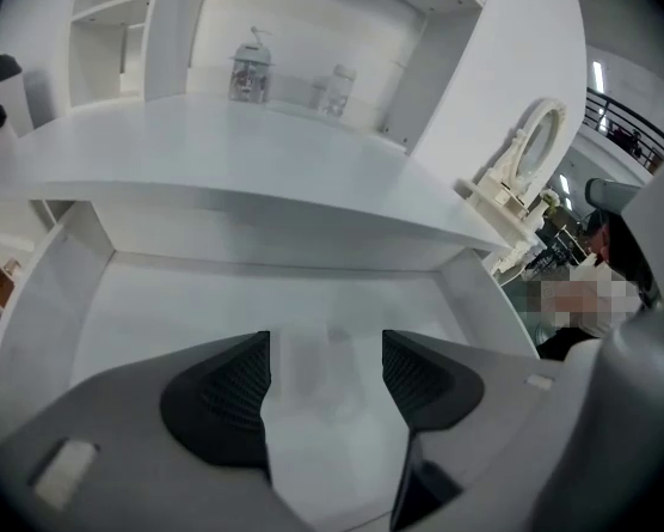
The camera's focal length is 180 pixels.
Relative to the camera, point (176, 222) sits at a depth of 13 centimetres.
Of the two, point (217, 231) and point (392, 86), the farther is point (392, 86).
Measured from the camera, point (237, 275) is 19 centimetres away.
Seen from the camera, point (362, 177) lies further off than point (301, 222) by about 5 centimetres.
Point (263, 267) lies at roughly 21 centimetres from the camera.
